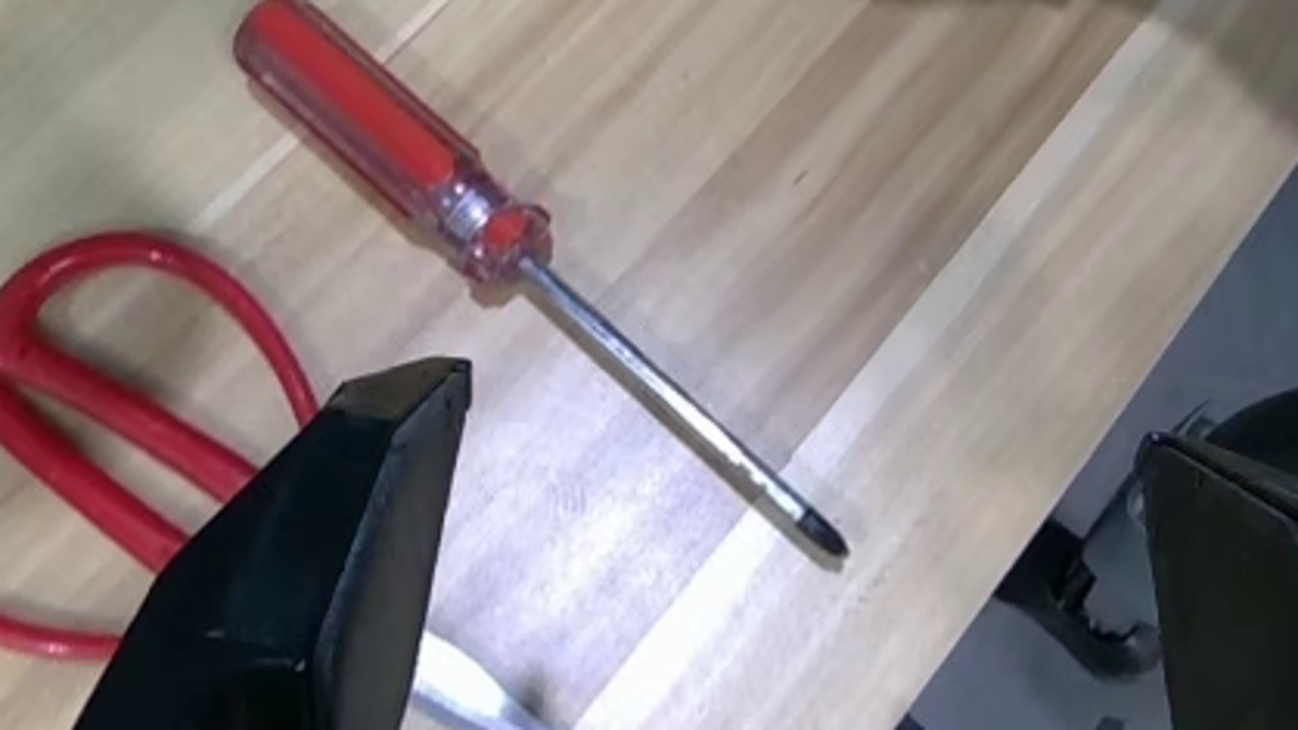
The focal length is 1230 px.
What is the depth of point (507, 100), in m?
0.29
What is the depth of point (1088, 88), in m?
0.29
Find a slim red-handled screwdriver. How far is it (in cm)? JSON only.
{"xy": [290, 48], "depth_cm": 27.7}
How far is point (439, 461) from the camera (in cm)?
11.9
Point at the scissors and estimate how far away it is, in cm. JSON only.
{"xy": [454, 691], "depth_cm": 25.3}
